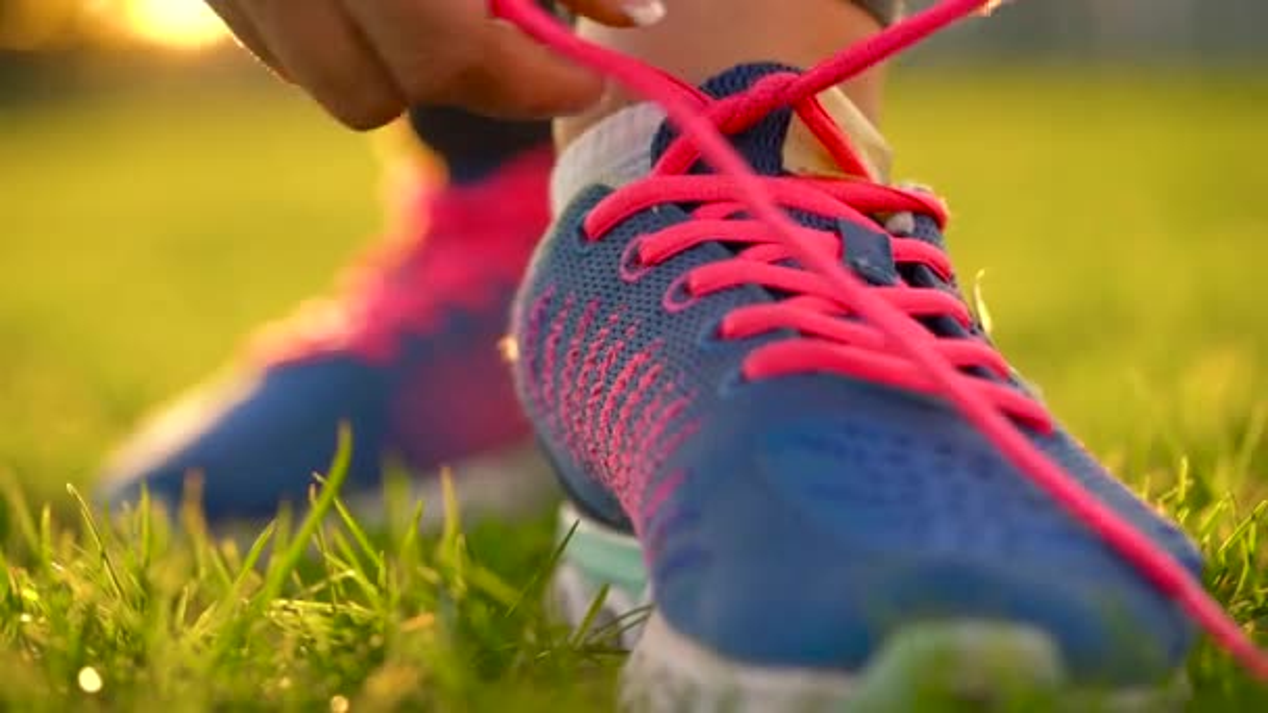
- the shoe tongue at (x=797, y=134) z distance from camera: 61.3 centimeters
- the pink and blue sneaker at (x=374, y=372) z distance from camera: 85.0 centimeters
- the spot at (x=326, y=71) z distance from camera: 58.2 centimeters
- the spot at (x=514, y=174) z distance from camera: 89.0 centimeters
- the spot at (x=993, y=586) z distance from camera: 49.0 centimeters
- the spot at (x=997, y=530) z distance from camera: 50.4 centimeters
